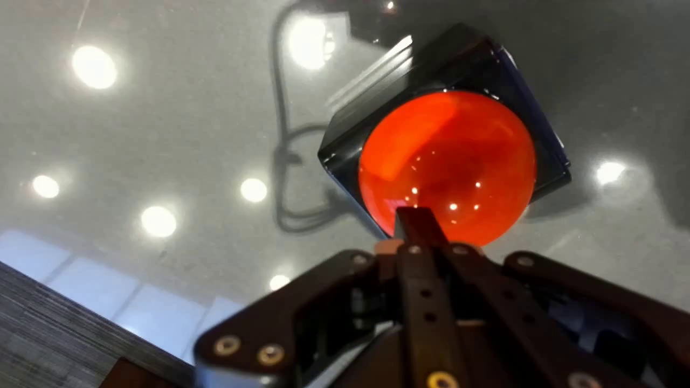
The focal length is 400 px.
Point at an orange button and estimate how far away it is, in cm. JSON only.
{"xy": [446, 162], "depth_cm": 18.9}
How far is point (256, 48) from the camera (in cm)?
27.0
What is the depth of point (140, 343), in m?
1.915
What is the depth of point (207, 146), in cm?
30.9
